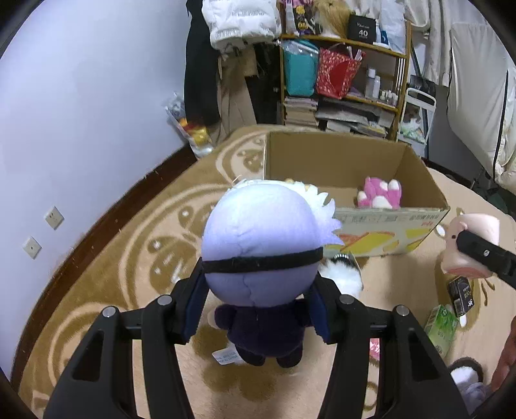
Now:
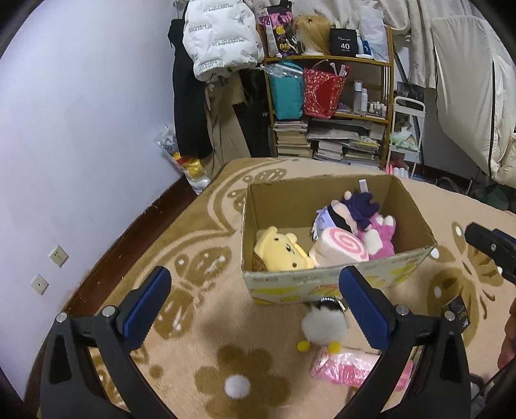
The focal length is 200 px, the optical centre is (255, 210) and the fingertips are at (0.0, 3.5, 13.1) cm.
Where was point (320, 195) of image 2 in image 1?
[334, 153]
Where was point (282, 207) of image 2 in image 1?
[297, 160]
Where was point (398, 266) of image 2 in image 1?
[414, 225]
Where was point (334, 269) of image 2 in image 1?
[360, 212]
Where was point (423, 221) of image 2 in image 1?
[436, 187]
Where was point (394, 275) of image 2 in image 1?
[408, 238]
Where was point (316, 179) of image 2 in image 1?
[336, 135]
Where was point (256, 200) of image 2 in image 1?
[272, 151]
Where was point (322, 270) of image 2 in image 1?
[347, 211]
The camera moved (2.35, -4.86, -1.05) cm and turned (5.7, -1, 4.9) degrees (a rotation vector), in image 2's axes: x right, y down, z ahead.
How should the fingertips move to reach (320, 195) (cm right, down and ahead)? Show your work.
In image 1: (334, 153)
Lens distortion: too large to triangulate
Depth: about 30.0 cm
Right of the camera: about 10.2 cm
Down from the camera: about -2.4 cm
From the fingertips = (right, down, depth) - fingertips = (10.2, -2.4, 30.0) - (0.0, 3.5, 13.1) = (10.2, -5.9, 16.9) cm
Between the fingers? no
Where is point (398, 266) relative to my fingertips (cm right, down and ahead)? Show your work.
In image 1: (414, 225)
Lens distortion: too large to triangulate
Depth: about 19.1 cm
Right of the camera: about 17.7 cm
Down from the camera: about 6.8 cm
From the fingertips = (right, down, depth) - fingertips = (17.7, 6.8, 19.1) - (0.0, 3.5, 13.1) = (17.7, 3.3, 6.0) cm
Between the fingers? no
